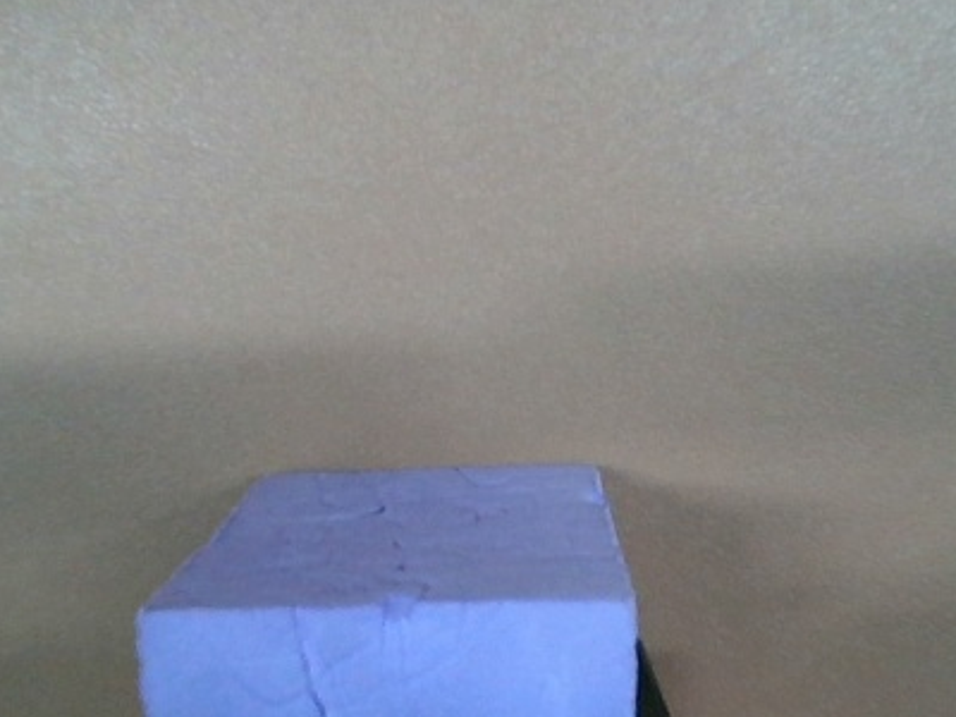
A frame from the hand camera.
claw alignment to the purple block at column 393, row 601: left by 0.0 inches; up by 1.3 inches
